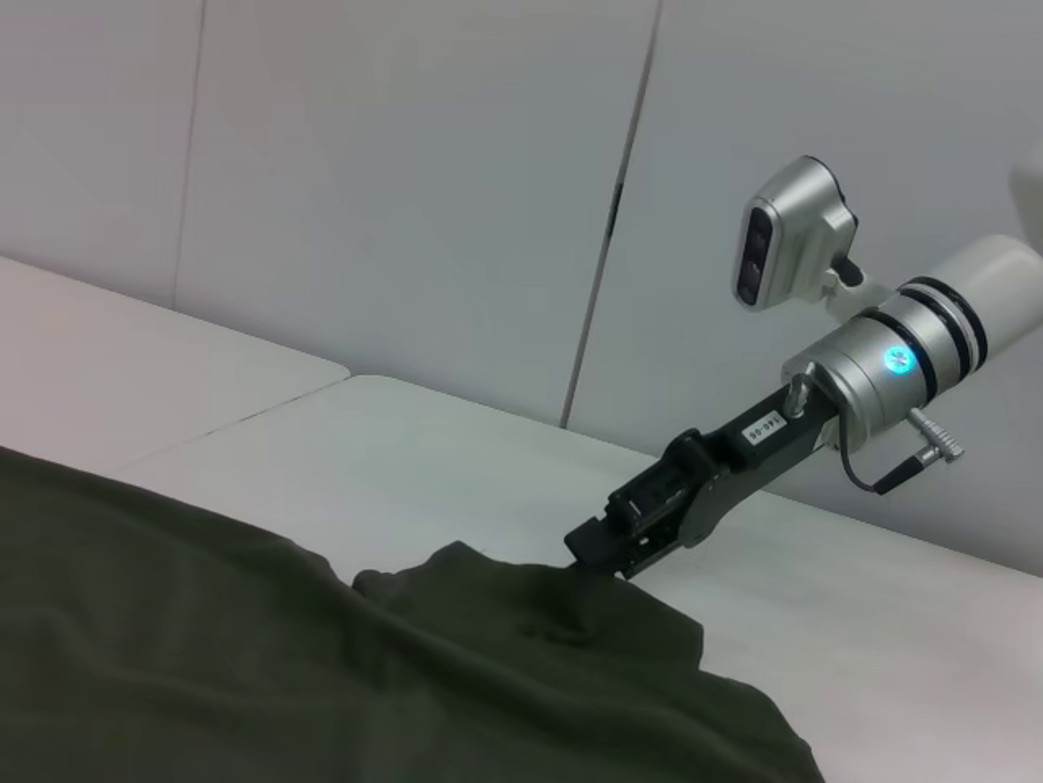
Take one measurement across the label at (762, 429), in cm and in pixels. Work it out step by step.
Physical size ≈ 2.2 cm
Opposite edges: (747, 439), (781, 417)
Size in the image = √((781 - 747)² + (439 - 417)²) = 40 px
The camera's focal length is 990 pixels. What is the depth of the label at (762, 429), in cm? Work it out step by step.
Distance = focal length × physical size / size in the image = 990 × 2.2 / 40 = 54.5 cm
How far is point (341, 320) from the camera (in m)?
0.868
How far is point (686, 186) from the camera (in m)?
0.754
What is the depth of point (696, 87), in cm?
73.9
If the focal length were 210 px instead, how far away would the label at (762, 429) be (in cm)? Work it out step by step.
Distance = focal length × physical size / size in the image = 210 × 2.2 / 40 = 11.6 cm
